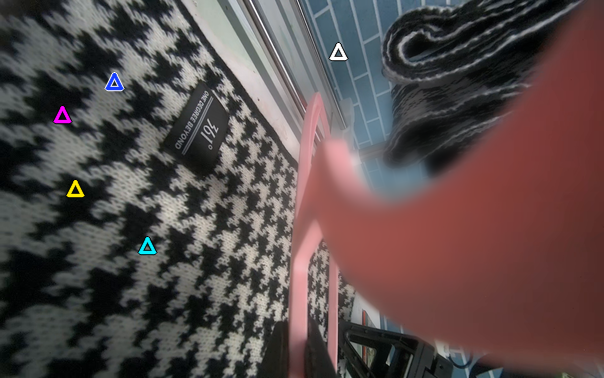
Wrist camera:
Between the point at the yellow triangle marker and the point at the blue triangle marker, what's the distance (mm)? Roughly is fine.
55 mm
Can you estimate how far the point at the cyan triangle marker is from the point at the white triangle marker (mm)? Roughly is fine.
534 mm
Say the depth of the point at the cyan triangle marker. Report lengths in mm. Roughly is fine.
109 mm
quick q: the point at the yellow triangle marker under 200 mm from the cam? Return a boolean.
true
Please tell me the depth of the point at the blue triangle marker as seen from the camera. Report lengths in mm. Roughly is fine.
107 mm
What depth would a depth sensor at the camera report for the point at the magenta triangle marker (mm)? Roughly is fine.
89 mm
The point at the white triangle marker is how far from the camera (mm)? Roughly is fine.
485 mm
